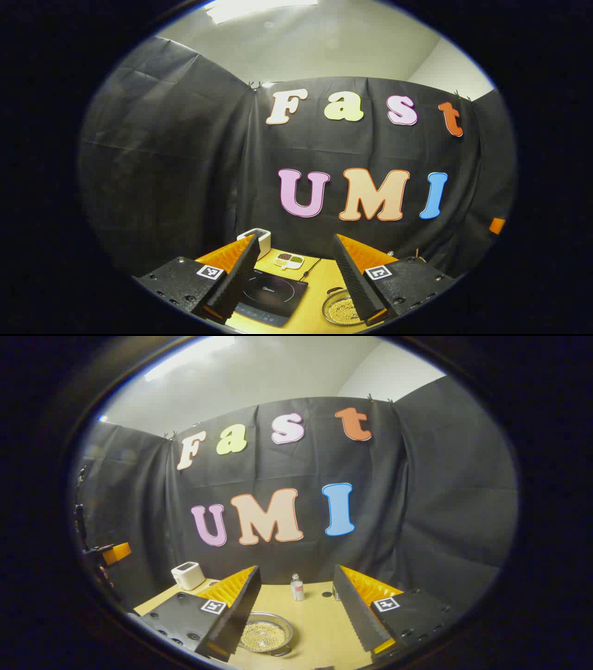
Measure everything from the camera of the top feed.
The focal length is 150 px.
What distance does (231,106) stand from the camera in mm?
844

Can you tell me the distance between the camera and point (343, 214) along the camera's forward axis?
2.192ft

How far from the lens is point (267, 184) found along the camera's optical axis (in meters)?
0.845

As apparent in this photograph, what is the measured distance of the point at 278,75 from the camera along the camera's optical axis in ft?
3.321

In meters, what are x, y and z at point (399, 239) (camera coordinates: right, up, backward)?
(0.534, -0.418, -0.566)

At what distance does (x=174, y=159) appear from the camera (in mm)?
495

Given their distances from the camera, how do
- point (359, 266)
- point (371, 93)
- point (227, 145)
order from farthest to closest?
point (227, 145) → point (371, 93) → point (359, 266)

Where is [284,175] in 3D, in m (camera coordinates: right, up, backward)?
(-0.080, -0.034, -0.806)

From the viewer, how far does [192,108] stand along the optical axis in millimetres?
567

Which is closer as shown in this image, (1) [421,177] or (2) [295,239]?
(1) [421,177]

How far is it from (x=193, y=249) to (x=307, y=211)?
675 mm

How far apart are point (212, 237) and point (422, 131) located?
1.367 metres

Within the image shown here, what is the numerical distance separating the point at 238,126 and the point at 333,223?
2.954 ft

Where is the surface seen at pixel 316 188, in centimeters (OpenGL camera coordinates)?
(8.5, -10.5, -73.4)

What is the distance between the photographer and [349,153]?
69.4 centimetres

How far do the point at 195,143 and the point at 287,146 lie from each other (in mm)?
511

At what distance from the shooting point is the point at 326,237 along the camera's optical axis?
27.52 inches

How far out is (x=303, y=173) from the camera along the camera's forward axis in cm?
77.1

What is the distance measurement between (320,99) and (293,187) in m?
0.610

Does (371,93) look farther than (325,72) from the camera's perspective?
No

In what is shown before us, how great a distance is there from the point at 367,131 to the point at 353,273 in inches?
29.17

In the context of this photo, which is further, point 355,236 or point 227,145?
point 227,145

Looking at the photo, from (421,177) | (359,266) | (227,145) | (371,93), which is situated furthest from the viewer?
(227,145)
